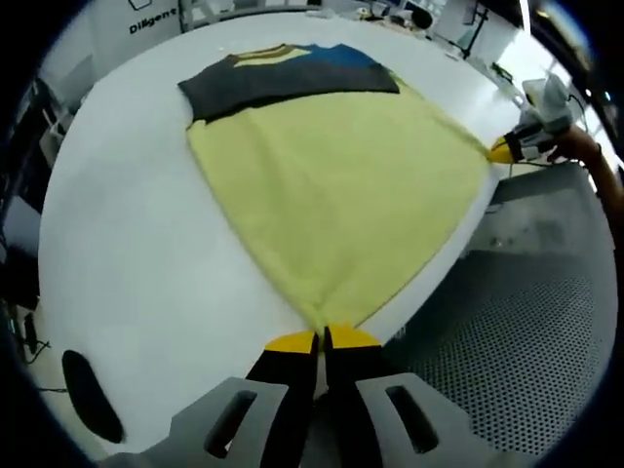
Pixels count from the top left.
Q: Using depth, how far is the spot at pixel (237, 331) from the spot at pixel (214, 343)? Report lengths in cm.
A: 1.9 cm
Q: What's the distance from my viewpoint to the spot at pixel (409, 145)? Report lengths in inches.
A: 7.8 in
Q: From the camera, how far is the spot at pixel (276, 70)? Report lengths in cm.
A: 23.1 cm
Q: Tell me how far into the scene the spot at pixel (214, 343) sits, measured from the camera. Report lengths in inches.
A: 4.4 in
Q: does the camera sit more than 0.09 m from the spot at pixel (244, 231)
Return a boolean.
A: True
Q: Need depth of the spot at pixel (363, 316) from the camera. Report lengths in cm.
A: 12.5 cm
